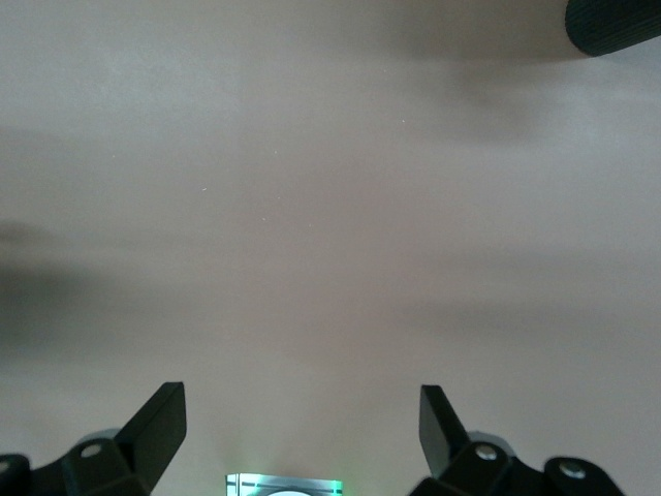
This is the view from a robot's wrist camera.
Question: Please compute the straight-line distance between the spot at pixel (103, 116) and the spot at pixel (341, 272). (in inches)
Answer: Approx. 15.2 inches

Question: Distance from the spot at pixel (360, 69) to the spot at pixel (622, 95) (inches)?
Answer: Approx. 13.3 inches

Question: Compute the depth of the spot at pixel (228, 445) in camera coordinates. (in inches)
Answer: Approx. 26.0 inches

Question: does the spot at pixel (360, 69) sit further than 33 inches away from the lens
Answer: Nope

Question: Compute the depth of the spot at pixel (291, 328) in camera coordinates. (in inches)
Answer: Approx. 23.7 inches

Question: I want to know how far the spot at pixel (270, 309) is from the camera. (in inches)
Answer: Approx. 23.4 inches

